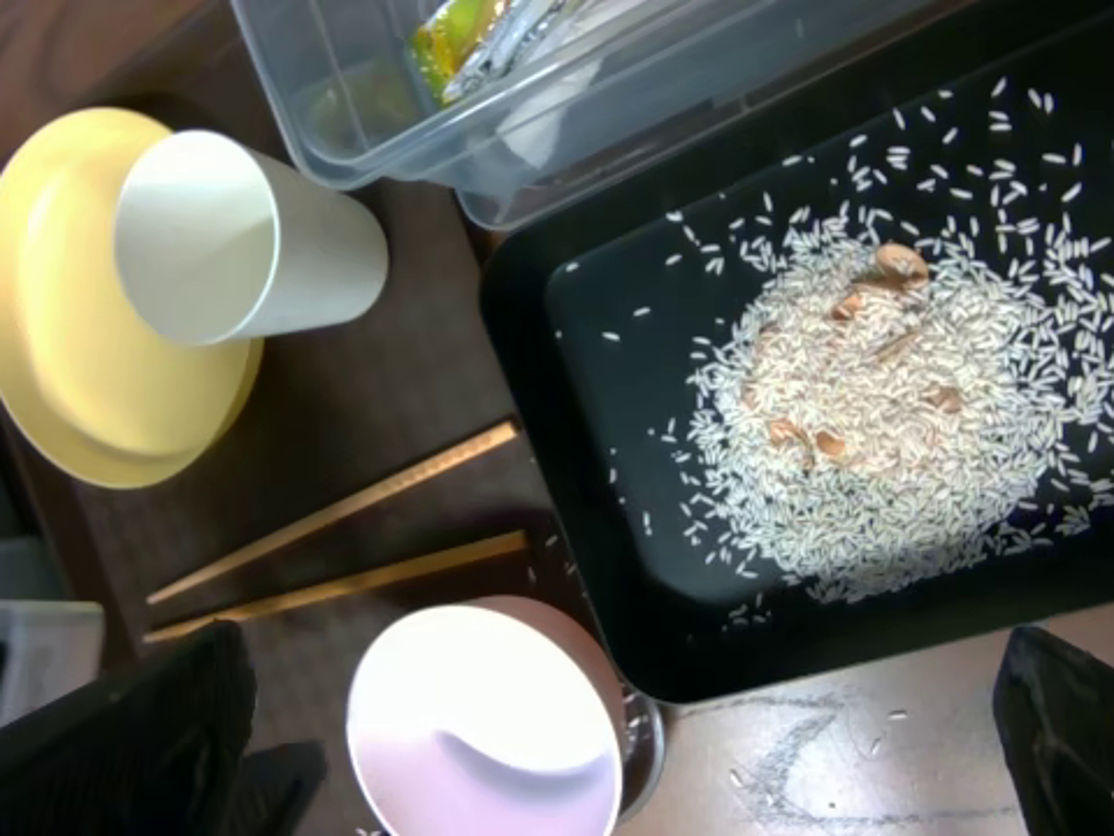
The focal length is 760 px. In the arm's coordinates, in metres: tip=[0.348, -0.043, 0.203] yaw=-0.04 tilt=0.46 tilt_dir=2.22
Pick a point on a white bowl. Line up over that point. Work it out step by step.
White bowl: at (486, 695)
Where the gripper would land: (780, 463)
Offset right in the image ≈ -0.128 m
Offset up in the image ≈ -0.111 m
Image right, in the arm's axes = (cos(yaw), sin(yaw)) = (cos(-0.04), sin(-0.04)) = (0.999, -0.040)
Image up, in the arm's axes = (-sin(yaw), cos(yaw)) = (0.040, 0.999)
Move = offset right * image right + offset up * image up = -0.128 * (0.999, -0.040) + (-0.111) * (0.040, 0.999) = (-0.132, -0.106) m
Target = tip + move = (0.348, -0.043) + (-0.132, -0.106) = (0.216, -0.149) m
Length of the move = sqrt((-0.132)^2 + (-0.106)^2) = 0.169 m
Lined up to begin with (within 0.02 m)? 0.169 >= 0.02, so no
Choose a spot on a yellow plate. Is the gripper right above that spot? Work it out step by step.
Yellow plate: at (124, 402)
Where the gripper would land: (780, 463)
Offset right in the image ≈ -0.336 m
Offset up in the image ≈ 0.017 m
Image right, in the arm's axes = (cos(yaw), sin(yaw)) = (cos(-0.04), sin(-0.04)) = (0.999, -0.040)
Image up, in the arm's axes = (-sin(yaw), cos(yaw)) = (0.040, 0.999)
Move = offset right * image right + offset up * image up = -0.336 * (0.999, -0.040) + 0.017 * (0.040, 0.999) = (-0.335, 0.030) m
Target = tip + move = (0.348, -0.043) + (-0.335, 0.030) = (0.013, -0.013) m
Length of the move = sqrt((-0.335)^2 + 0.030^2) = 0.336 m
Lined up (within 0.02 m)? 0.336 >= 0.02, so no
